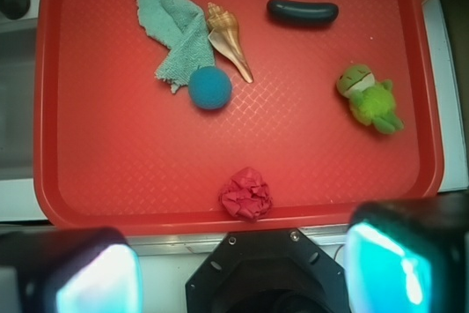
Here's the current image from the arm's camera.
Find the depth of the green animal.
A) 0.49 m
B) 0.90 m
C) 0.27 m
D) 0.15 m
C
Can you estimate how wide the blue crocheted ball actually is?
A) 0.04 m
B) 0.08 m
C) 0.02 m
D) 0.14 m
A
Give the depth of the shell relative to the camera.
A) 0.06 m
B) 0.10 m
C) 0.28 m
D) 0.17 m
C
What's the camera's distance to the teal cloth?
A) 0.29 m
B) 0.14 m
A
